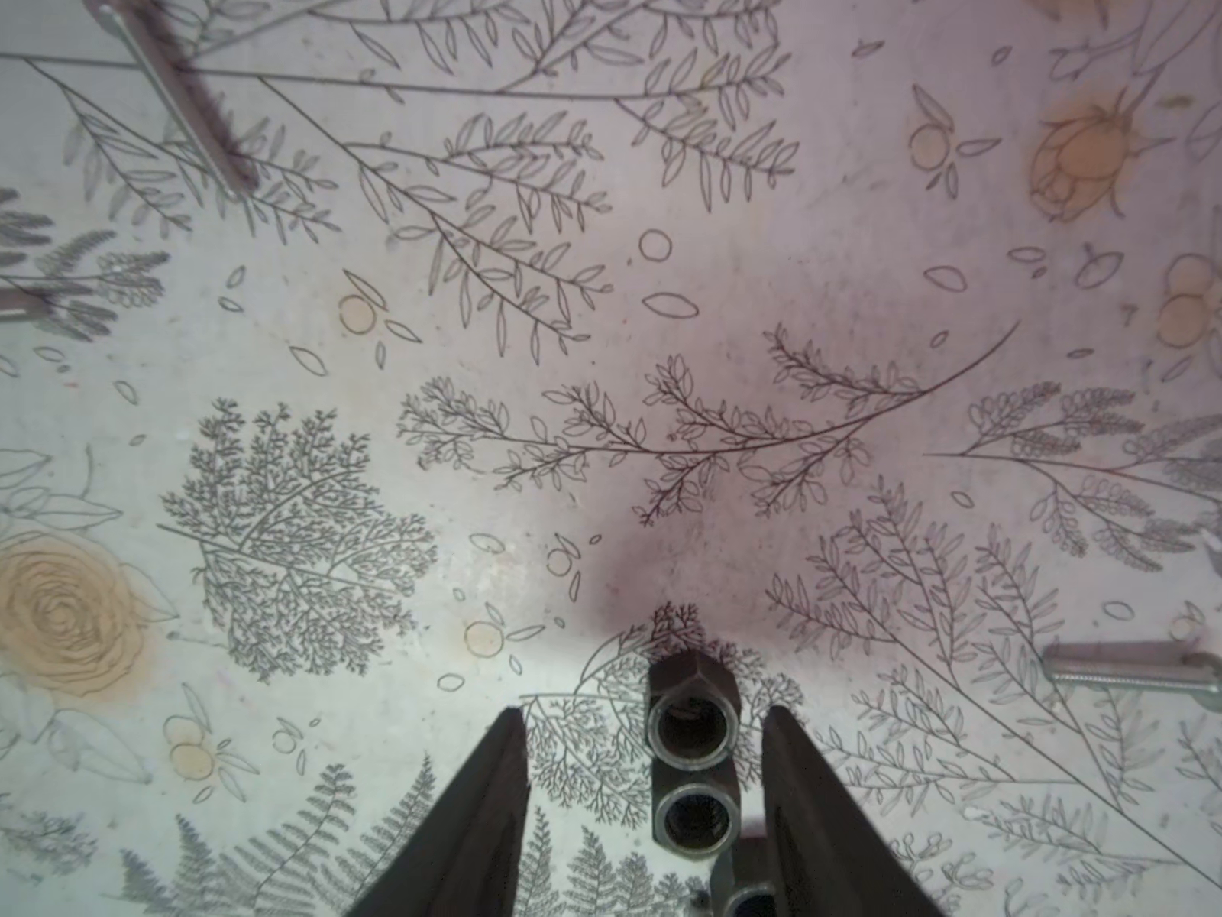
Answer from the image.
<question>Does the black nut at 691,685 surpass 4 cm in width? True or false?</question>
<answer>False.</answer>
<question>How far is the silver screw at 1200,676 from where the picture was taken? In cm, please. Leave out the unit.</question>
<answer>11.7</answer>
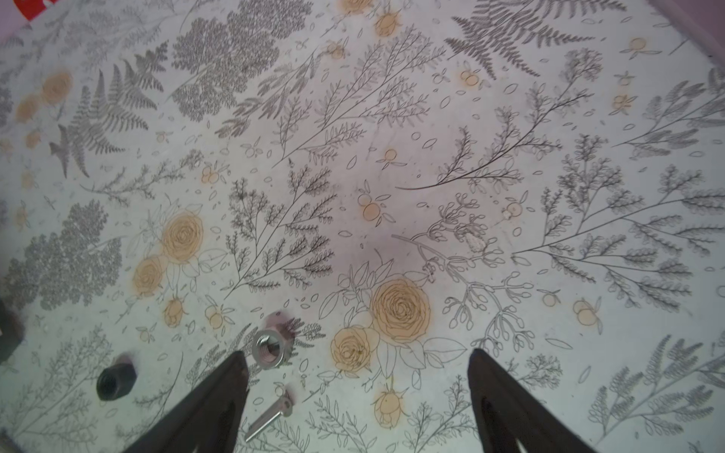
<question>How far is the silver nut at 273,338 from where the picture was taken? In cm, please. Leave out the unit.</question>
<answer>18.0</answer>
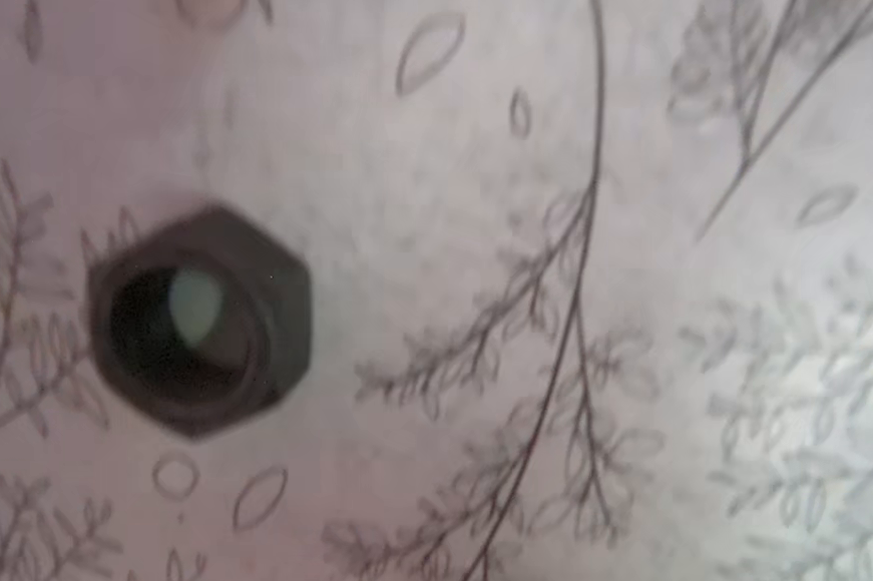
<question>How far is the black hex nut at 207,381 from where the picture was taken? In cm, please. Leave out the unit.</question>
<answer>7.4</answer>
